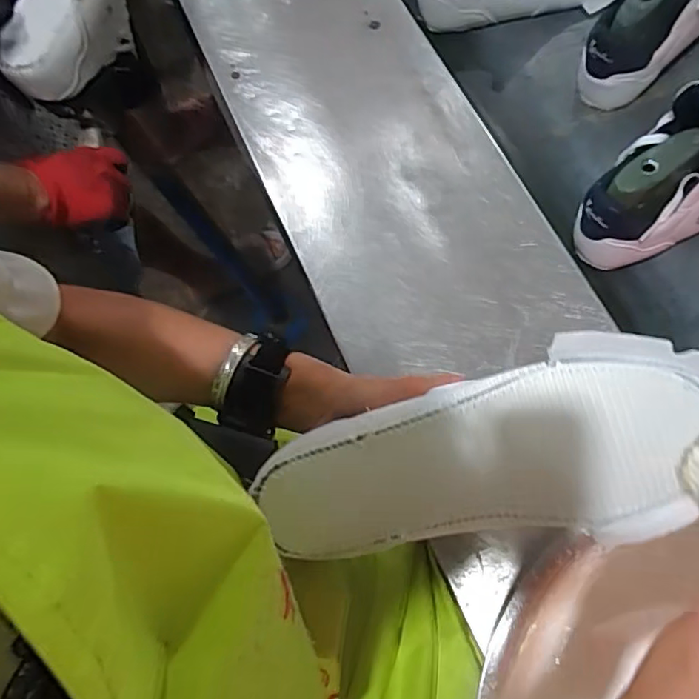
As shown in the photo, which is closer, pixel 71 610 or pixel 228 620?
pixel 71 610

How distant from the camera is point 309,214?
23.71 inches

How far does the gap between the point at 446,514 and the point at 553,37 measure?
0.61m

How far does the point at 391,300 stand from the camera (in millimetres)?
550

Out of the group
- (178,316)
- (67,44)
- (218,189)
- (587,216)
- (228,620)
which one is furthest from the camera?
(218,189)

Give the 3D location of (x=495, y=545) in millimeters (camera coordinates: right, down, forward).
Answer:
(121, 160, 439)

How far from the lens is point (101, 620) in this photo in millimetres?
151

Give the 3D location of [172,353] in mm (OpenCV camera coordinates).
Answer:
(-120, 3, 417)

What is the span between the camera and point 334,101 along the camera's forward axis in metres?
0.64

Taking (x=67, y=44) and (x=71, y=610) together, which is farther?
(x=67, y=44)

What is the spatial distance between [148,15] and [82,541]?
1977mm

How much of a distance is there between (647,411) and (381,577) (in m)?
0.26

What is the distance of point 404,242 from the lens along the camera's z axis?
0.57 m

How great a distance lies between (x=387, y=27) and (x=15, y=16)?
391mm

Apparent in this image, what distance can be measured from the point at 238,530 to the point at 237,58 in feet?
2.07

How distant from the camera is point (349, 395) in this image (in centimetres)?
40.5

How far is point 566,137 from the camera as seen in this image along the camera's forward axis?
0.61 metres

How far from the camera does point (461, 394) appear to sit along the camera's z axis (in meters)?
0.31

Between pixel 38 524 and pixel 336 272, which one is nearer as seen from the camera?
pixel 38 524

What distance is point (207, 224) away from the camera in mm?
982

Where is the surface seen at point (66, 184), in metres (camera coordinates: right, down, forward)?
(-0.313, -0.186, 0.694)

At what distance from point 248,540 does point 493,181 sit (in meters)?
0.47

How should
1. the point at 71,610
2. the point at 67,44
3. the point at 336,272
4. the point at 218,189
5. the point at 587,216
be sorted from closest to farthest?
the point at 71,610
the point at 587,216
the point at 336,272
the point at 67,44
the point at 218,189
